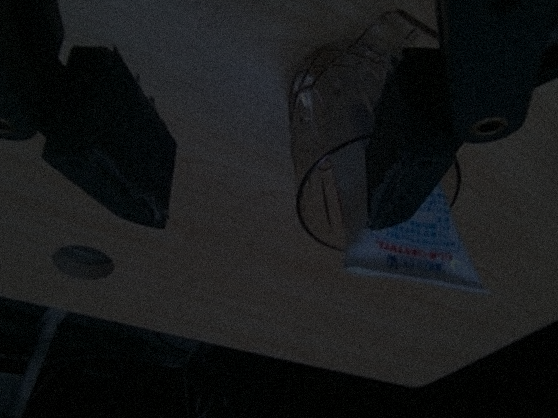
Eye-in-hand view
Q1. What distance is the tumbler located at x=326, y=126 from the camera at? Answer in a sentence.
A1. From the viewpoint of this photo, the tumbler located at x=326, y=126 is 0.175 m away.

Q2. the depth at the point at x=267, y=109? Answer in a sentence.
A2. From where the picture was taken, the point at x=267, y=109 is about 0.259 m away.

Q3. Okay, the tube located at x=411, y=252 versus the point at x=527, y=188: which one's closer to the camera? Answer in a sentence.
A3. Between the tube located at x=411, y=252 and the point at x=527, y=188, the one closer to the camera is the tube located at x=411, y=252.

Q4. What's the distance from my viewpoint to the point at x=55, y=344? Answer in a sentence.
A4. Looking through the camera, the point at x=55, y=344 is about 1.736 m away.

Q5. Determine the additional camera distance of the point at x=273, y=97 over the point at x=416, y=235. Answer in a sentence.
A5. The front-to-back separation from the point at x=416, y=235 back to the point at x=273, y=97 is 0.103 m.

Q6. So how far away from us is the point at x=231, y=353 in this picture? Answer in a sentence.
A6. The estimated depth of the point at x=231, y=353 from the camera is 1.748 m.

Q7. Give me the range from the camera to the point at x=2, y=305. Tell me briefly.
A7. The depth at the point at x=2, y=305 is 1.541 m.

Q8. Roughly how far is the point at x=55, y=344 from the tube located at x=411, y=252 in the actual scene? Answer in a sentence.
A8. The 3D distance between the point at x=55, y=344 and the tube located at x=411, y=252 comes to 1.965 m.

